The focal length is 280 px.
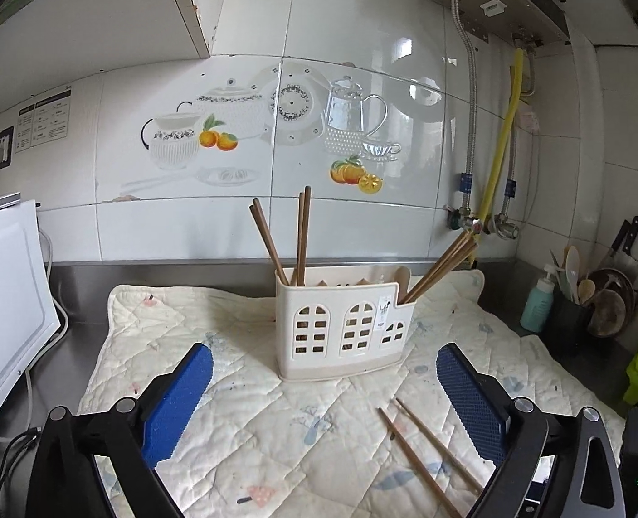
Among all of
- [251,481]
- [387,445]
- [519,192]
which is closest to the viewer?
[251,481]

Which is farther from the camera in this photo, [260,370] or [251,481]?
[260,370]

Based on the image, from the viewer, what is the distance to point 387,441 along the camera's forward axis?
25.9cm

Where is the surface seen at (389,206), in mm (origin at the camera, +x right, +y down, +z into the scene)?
(133, -101, 515)

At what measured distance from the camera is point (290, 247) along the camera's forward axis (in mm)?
496

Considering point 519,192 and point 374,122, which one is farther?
point 519,192

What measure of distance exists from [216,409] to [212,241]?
28.0cm

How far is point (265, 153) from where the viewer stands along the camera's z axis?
1.418ft

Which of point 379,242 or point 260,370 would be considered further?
point 379,242

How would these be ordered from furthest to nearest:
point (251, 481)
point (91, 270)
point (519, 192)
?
1. point (519, 192)
2. point (91, 270)
3. point (251, 481)

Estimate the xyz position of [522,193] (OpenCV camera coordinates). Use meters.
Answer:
(0.540, -0.180, 0.585)

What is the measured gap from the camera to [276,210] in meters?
0.468

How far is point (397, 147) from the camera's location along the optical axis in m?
0.480

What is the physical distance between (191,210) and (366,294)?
316mm

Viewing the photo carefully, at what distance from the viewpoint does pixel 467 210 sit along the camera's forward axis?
51.4 centimetres

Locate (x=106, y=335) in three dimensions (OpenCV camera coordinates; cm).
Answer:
(-39.0, 13.6, 38.7)

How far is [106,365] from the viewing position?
0.310 meters

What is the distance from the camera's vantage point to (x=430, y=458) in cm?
23.1

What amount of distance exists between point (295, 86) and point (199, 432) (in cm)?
51.6

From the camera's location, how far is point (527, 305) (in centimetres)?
51.7

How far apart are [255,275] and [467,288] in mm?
466

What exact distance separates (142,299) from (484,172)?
750 mm

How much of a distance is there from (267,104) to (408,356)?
0.474 metres
